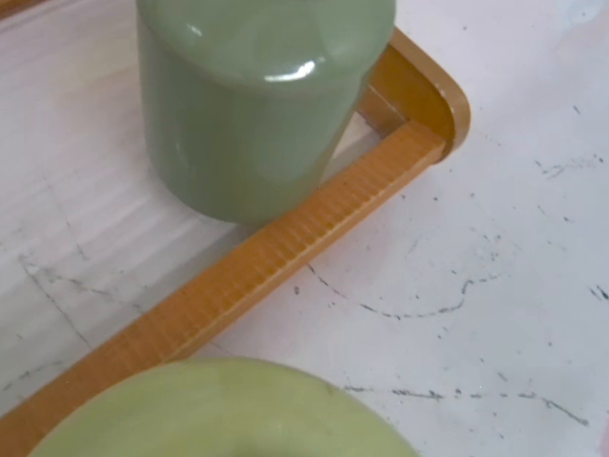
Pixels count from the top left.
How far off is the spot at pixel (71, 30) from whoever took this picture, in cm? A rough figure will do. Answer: Somewhere near 23 cm.
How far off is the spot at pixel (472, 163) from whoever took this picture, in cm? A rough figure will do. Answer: Somewhere near 26 cm.
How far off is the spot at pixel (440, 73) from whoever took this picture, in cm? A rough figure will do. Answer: Somewhere near 22 cm.
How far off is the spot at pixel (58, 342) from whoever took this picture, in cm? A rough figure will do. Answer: Somewhere near 17 cm.
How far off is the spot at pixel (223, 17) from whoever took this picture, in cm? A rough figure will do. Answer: Somewhere near 12 cm.
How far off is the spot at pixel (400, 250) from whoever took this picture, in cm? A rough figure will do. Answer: Somewhere near 23 cm.
